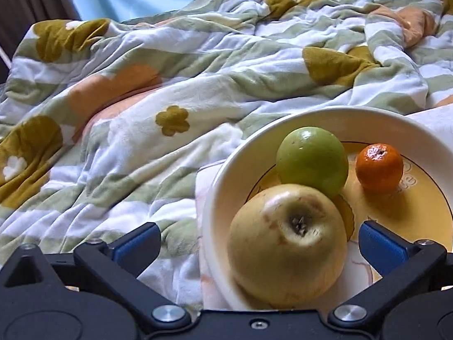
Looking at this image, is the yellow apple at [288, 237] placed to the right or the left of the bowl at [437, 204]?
left

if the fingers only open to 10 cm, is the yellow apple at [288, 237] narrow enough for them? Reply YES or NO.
YES

